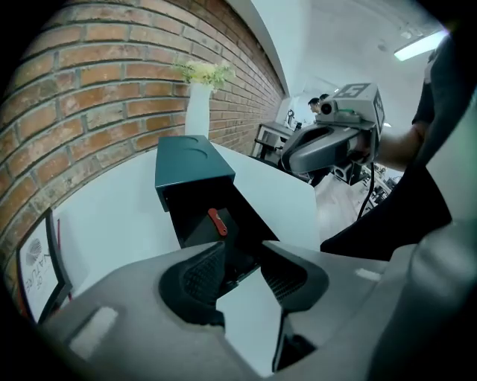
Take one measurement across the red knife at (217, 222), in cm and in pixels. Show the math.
Physical size ≈ 6.3 cm
Edges: (210, 208), (226, 237)
Size in the image = √((226 - 210)² + (237 - 208)²) = 33 px
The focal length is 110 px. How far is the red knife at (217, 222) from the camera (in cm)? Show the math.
Depth = focal length × physical size / size in the image = 110 × 6.3 / 33 = 21.0 cm
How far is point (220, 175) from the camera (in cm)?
21.4
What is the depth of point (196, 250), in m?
0.08
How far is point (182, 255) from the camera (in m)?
0.07
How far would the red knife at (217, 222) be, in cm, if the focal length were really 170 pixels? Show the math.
Depth = focal length × physical size / size in the image = 170 × 6.3 / 33 = 32.5 cm
